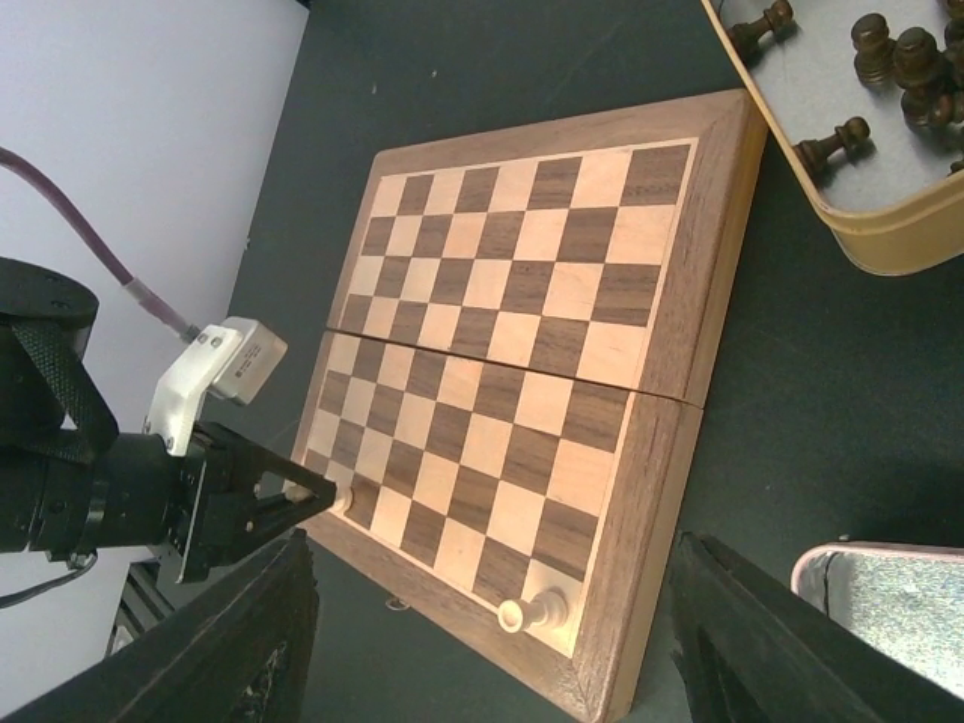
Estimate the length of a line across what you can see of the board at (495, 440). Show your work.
True size ≈ 28.3 cm
Opposite edges: (449, 629), (575, 119)
Size in pixels = √((575 - 449)² + (629 - 119)²) = 525 px
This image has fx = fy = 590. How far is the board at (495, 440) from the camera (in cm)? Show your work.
Depth = focal length · true size / size in pixels = 590 · 28.3 / 525 = 31.8 cm
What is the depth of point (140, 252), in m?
0.65
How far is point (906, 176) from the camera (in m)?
0.23
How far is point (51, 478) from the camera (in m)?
0.26
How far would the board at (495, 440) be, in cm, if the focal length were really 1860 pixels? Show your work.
Depth = focal length · true size / size in pixels = 1860 · 28.3 / 525 = 100.3 cm
